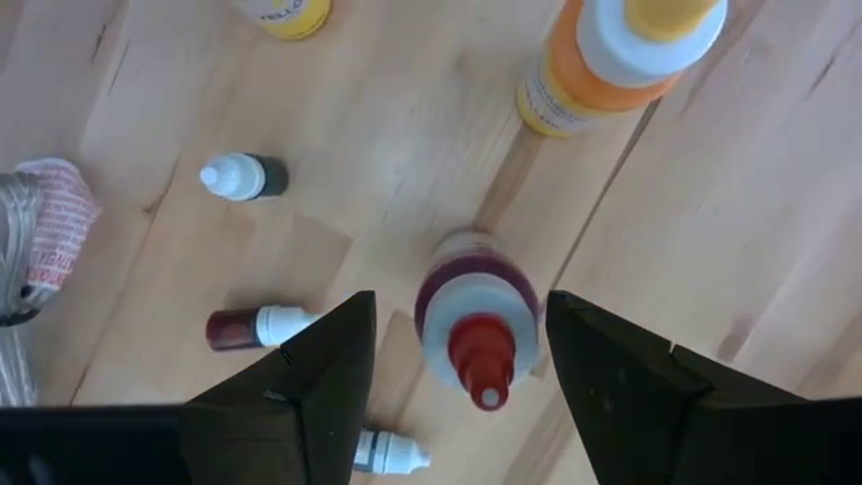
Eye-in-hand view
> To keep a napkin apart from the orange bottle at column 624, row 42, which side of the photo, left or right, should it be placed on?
Left.
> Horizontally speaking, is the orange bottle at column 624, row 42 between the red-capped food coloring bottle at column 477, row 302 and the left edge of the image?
No.
